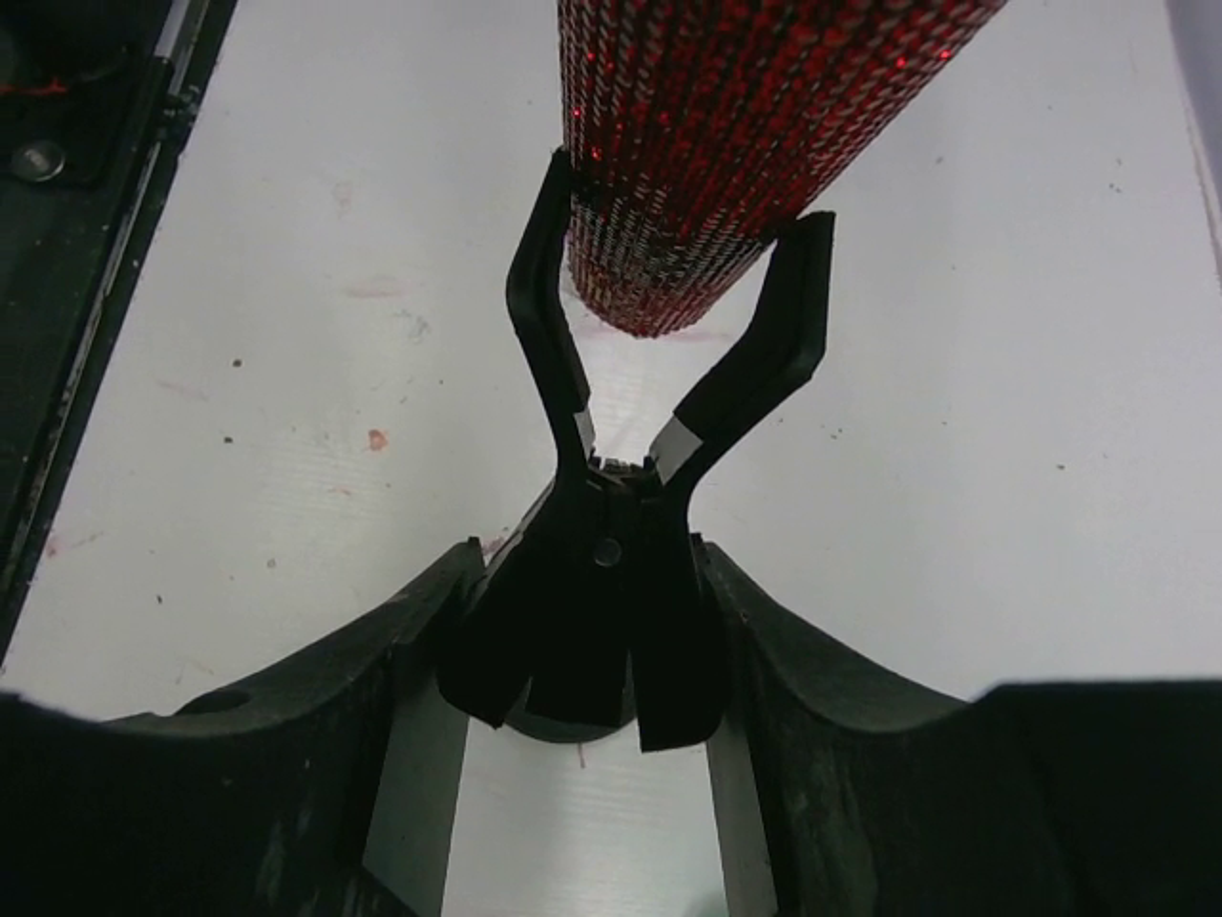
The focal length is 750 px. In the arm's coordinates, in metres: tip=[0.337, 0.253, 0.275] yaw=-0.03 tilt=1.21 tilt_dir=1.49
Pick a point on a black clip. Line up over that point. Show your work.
Black clip: at (596, 593)
Spot straight below the gripper: (585, 561)
Gap right in the picture ~ -0.001 m
Gap up in the picture ~ -0.011 m
Picture right, in the arm's axes = (cos(yaw), sin(yaw)) = (cos(-0.03), sin(-0.03)) = (1.000, -0.030)
Picture up, in the arm's axes = (-sin(yaw), cos(yaw)) = (0.030, 1.000)
Move = gap right * picture right + gap up * picture up = -0.001 * (1.000, -0.030) + (-0.011) * (0.030, 1.000) = (-0.001, -0.011) m
New position = tip + move = (0.337, 0.253) + (-0.001, -0.011) = (0.336, 0.242) m
Distance to move = sqrt((-0.001)**2 + (-0.011)**2) = 0.011 m
Already lined up (within 0.02 m)? 0.011 < 0.02, so yes
